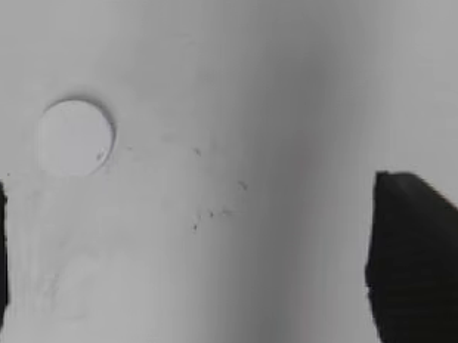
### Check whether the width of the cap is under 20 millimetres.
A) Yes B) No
B

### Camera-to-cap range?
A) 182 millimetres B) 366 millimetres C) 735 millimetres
B

